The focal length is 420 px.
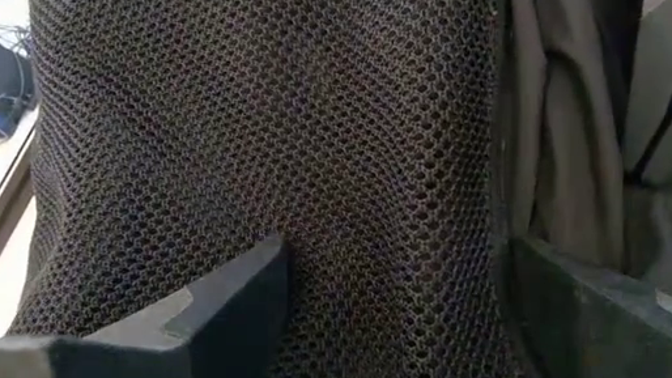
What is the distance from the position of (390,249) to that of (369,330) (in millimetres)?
20

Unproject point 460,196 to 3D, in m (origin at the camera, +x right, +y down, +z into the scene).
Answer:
(0.029, 0.002, 0.097)

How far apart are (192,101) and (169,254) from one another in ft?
0.133

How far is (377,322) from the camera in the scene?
0.326ft

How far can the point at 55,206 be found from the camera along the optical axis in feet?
0.388

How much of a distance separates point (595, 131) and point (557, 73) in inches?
0.73

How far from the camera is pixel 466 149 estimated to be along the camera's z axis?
97 millimetres

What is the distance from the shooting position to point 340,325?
0.103 metres

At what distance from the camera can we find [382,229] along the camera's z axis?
101 millimetres

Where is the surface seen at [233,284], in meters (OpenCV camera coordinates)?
(-0.019, 0.018, 0.079)

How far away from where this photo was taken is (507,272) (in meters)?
0.099

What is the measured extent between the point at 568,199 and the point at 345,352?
68 millimetres

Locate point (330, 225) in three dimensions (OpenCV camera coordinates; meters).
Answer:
(-0.001, 0.009, 0.107)

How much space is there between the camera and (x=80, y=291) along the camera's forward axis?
10.6 cm

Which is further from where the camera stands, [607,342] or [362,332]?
[362,332]

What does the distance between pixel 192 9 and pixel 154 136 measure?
3.5 cm

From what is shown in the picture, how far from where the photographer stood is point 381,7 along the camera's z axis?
0.105 m

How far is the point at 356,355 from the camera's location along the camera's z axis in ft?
0.329

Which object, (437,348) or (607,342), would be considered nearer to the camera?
(607,342)

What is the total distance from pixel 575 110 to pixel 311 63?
0.071 meters
